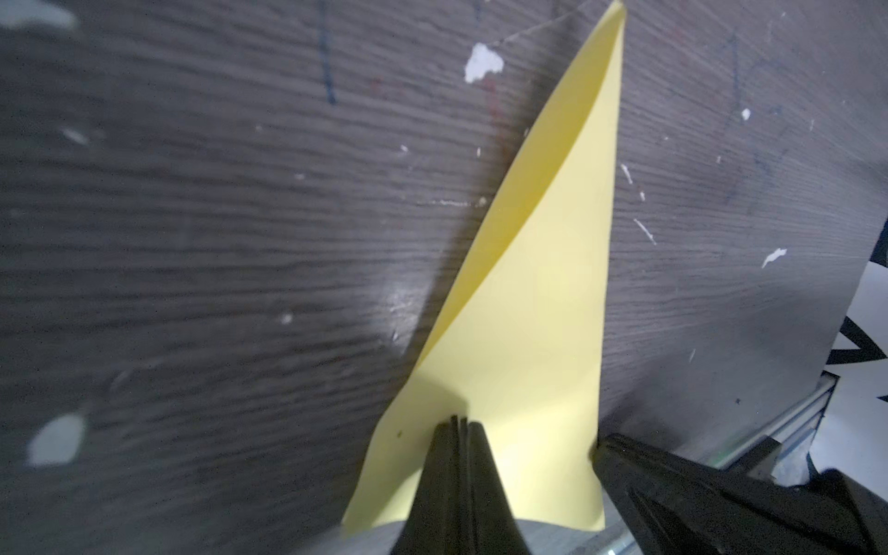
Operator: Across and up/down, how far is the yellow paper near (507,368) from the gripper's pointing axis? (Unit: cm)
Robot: Right 1.7 cm, then up 2.4 cm.
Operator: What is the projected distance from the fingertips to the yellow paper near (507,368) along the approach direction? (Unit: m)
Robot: Approximately 0.005 m.
